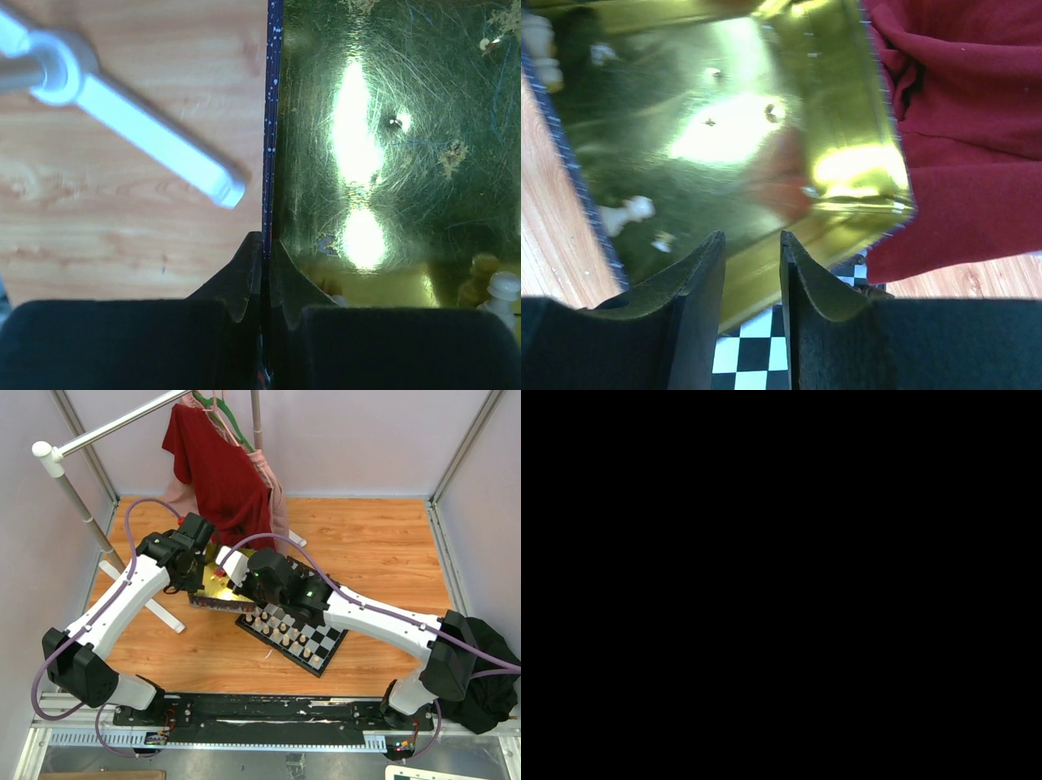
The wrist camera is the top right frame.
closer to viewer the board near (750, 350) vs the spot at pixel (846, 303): spot at pixel (846, 303)
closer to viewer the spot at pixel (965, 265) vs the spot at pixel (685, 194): spot at pixel (685, 194)
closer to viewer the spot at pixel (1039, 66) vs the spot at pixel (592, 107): spot at pixel (592, 107)
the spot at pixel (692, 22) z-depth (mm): 196
